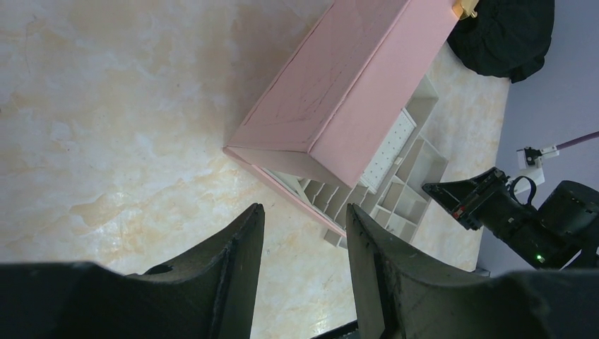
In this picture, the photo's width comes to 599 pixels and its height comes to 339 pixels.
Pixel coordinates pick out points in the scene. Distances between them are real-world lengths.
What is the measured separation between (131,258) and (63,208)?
0.258 feet

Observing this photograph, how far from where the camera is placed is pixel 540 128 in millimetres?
666

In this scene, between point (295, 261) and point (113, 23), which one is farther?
point (295, 261)

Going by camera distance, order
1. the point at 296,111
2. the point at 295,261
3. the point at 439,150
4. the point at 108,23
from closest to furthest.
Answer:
the point at 296,111
the point at 108,23
the point at 295,261
the point at 439,150

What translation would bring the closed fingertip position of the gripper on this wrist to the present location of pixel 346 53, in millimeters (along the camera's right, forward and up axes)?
(21, 5, 78)

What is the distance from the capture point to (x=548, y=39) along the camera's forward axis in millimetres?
610

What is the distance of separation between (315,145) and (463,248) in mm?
721

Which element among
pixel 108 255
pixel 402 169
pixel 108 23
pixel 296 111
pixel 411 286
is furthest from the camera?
pixel 402 169

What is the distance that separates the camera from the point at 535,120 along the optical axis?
0.68 m

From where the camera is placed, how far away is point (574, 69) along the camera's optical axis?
0.63m

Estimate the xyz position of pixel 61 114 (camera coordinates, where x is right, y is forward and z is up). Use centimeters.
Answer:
(-21.0, 26.1, 4.8)

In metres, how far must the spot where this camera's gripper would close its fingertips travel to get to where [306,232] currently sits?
0.30

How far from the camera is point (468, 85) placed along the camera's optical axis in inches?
23.25

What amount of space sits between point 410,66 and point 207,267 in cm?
11.6

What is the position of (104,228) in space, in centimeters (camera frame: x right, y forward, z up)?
(-19.5, 29.4, -5.7)

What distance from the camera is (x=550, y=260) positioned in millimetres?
385

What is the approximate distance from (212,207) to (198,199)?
0.76 inches

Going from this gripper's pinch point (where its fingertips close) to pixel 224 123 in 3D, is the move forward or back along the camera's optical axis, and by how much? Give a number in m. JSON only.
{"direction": "forward", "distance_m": 0.193}

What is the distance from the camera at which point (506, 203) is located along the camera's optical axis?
44.5cm

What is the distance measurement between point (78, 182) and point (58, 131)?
4.8 cm

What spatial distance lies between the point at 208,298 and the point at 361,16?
0.558ft

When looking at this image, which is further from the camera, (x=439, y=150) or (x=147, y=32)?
(x=439, y=150)

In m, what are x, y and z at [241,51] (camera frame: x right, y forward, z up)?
(-0.069, 0.336, 0.131)

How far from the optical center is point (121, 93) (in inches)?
11.12

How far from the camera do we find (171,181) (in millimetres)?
322

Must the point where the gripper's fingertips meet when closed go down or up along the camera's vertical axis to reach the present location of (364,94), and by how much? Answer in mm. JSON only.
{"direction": "up", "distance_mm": 50}
